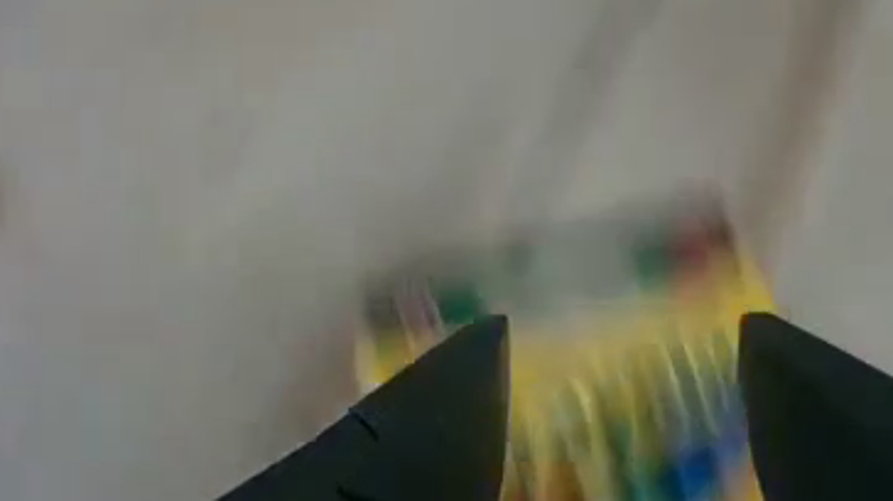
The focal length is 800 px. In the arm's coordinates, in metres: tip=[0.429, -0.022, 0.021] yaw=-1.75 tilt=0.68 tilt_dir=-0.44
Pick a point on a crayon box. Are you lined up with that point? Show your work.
Crayon box: pixel (590, 406)
Spot straight below the gripper: (594, 361)
Gap right in the image: about -0.001 m
Gap up in the image: about -0.007 m
Image right, in the arm's axes = (cos(yaw), sin(yaw)) = (cos(-1.75), sin(-1.75)) = (-0.178, -0.984)
Image up, in the arm's axes = (-sin(yaw), cos(yaw)) = (0.984, -0.178)
Move = gap right * image right + gap up * image up = -0.001 * (-0.178, -0.984) + (-0.007) * (0.984, -0.178) = (-0.007, 0.002) m
New position = tip + move = (0.429, -0.022) + (-0.007, 0.002) = (0.422, -0.020) m
Length of the move = sqrt((-0.007)^2 + 0.002^2) = 0.007 m
Lined up (within 0.02 m)? 0.007 < 0.02, so yes
